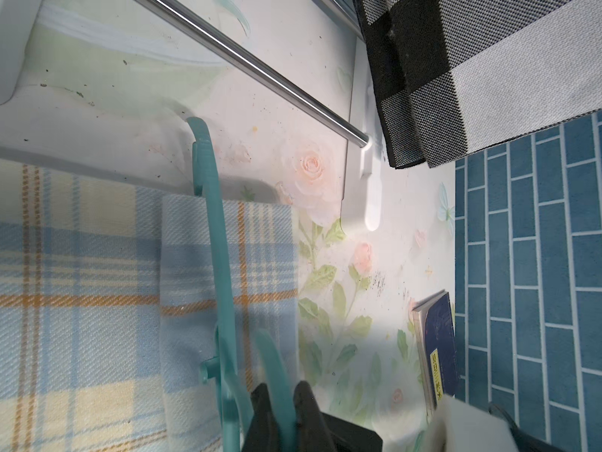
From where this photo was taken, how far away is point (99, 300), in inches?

6.5 in.

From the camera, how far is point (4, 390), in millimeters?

133 mm.

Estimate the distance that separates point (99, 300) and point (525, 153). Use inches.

30.2 in.

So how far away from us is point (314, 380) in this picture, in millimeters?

303 mm.

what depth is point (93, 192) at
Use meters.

0.179 m.

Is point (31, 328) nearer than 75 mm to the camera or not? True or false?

False.

